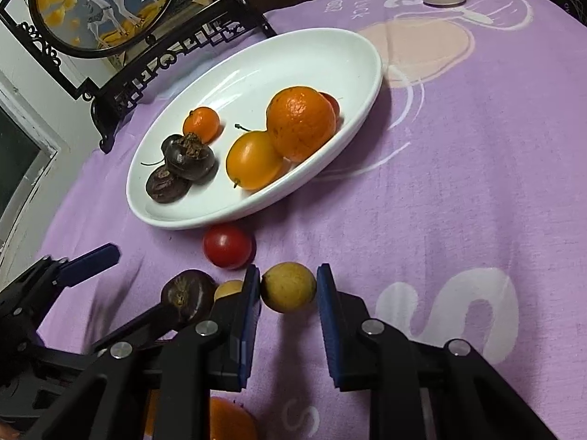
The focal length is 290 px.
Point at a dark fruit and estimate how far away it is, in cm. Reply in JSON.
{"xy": [165, 187], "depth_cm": 22.3}
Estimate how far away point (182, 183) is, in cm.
22.9
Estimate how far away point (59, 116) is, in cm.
100.4
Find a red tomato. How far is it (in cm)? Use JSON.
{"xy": [228, 246], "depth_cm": 16.5}
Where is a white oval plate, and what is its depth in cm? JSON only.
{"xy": [334, 61], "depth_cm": 25.0}
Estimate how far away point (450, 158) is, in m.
0.151
